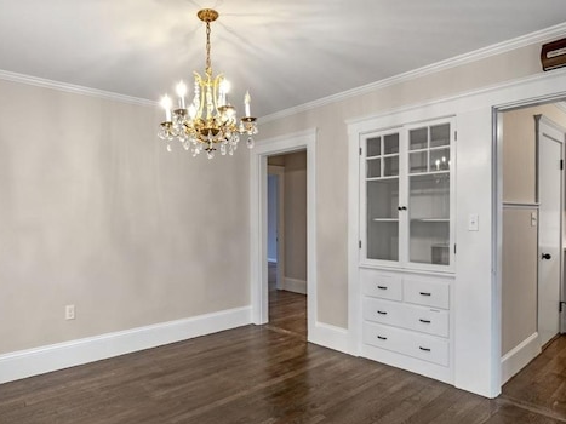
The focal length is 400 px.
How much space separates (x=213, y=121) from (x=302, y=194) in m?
4.76

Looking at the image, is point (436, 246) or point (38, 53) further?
point (436, 246)

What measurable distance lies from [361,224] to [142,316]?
2.39m

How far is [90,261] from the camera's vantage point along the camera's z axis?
3.58 m

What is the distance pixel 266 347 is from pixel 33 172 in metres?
2.75

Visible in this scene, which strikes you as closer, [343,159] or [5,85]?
[5,85]

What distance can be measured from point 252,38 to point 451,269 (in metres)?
2.31

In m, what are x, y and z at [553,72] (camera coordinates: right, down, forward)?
(1.73, -0.90, 2.79)

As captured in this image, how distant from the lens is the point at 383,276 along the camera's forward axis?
146 inches

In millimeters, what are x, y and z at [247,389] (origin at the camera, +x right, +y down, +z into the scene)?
(-278, 1386, 3025)

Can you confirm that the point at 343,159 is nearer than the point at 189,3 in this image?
No

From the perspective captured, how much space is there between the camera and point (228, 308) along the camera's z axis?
15.6 ft

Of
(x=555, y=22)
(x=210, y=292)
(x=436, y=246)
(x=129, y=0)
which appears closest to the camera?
(x=129, y=0)

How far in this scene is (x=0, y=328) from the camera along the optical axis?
304 centimetres

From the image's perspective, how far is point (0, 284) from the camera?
3051 mm

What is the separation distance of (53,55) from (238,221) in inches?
104

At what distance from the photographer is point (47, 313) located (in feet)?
10.9

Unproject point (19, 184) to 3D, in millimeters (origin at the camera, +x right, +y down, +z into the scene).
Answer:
(-2225, -232, 3177)

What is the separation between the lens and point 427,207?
11.6 ft

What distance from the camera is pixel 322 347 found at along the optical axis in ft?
13.5

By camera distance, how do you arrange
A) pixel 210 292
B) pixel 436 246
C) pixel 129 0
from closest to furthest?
pixel 129 0 → pixel 436 246 → pixel 210 292

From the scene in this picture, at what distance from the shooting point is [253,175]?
4.96m

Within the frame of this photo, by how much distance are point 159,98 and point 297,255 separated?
400cm
